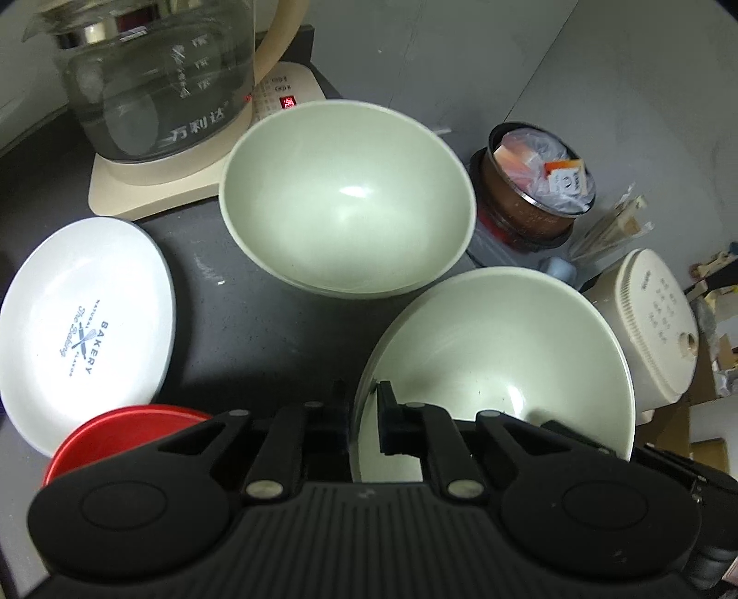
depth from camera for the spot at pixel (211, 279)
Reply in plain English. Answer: Depth: 23 cm.
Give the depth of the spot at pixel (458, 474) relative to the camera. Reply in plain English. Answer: Depth: 6 cm.
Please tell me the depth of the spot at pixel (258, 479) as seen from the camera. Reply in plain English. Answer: Estimated at 6 cm.
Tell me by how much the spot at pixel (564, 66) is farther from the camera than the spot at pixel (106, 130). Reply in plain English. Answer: The spot at pixel (564, 66) is 33 cm farther back.
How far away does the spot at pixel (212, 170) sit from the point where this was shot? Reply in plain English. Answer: Roughly 23 cm.
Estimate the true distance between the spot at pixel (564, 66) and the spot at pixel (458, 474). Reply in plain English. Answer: Just about 79 cm.
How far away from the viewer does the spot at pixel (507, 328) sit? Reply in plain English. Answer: Around 18 cm.
